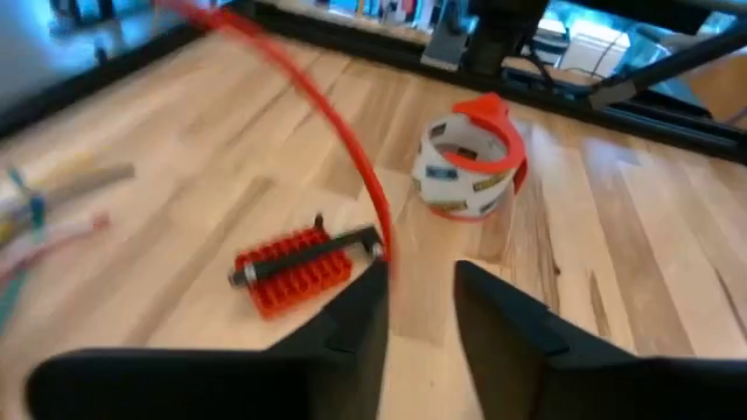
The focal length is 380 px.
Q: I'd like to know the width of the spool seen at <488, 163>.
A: About 4.0 inches
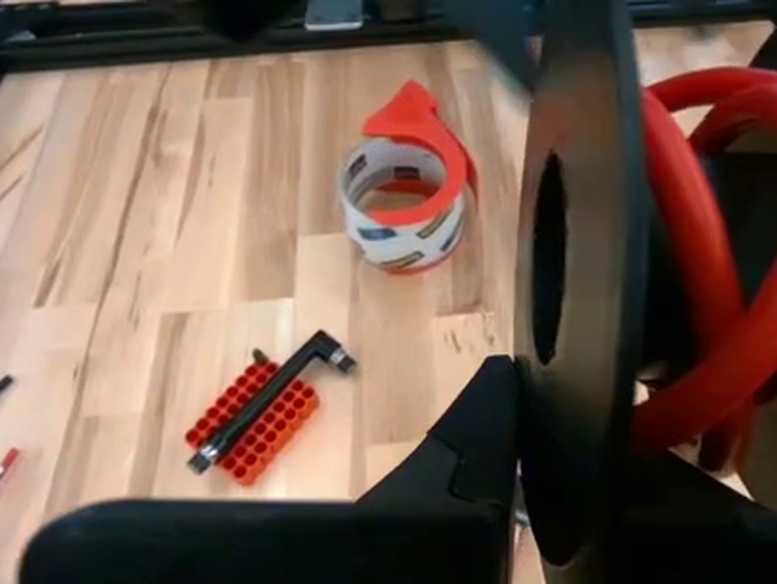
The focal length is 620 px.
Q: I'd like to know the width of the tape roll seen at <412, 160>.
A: About 3.5 inches
